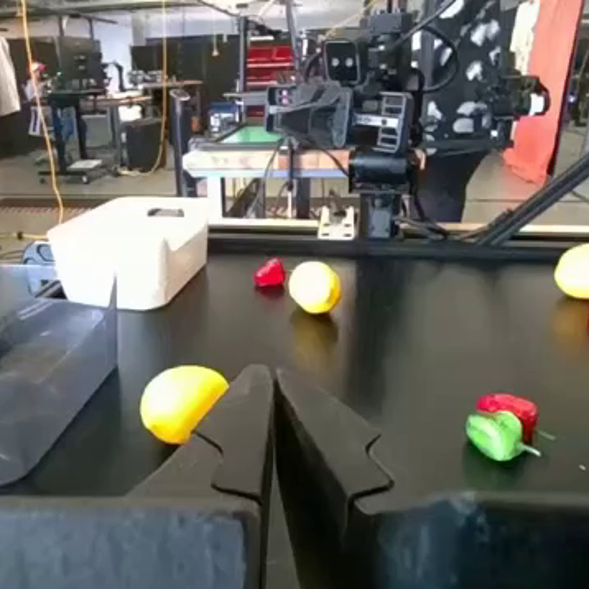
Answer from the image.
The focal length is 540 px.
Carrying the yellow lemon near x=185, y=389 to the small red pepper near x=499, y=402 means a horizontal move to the right in the frame.
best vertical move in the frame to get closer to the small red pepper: down
